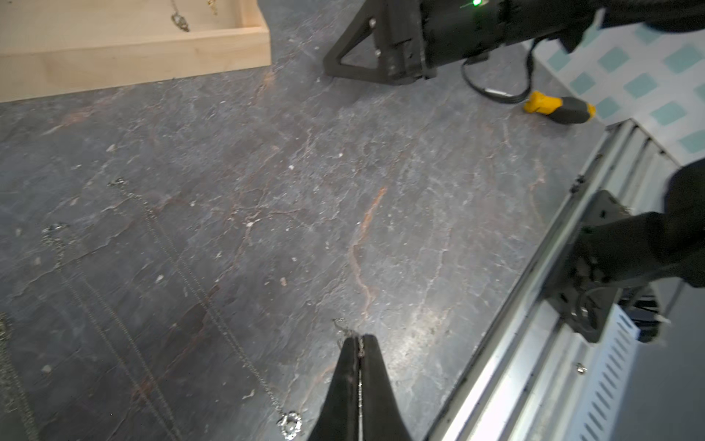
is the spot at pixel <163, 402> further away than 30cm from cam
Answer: No.
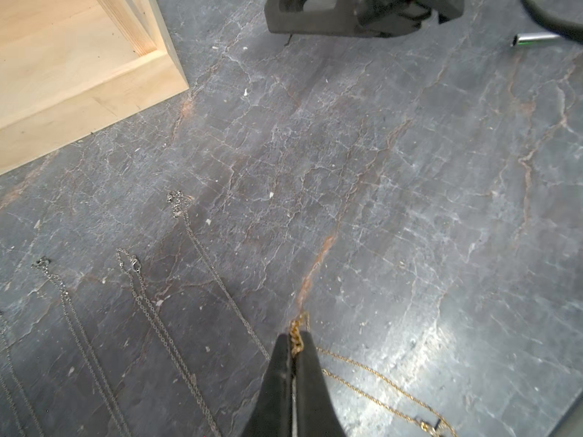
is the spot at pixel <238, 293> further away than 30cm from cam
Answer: No.
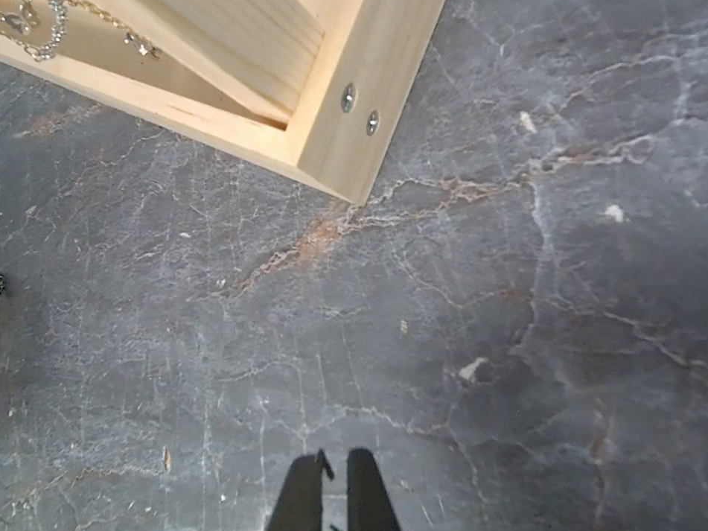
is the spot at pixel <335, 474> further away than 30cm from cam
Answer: No.
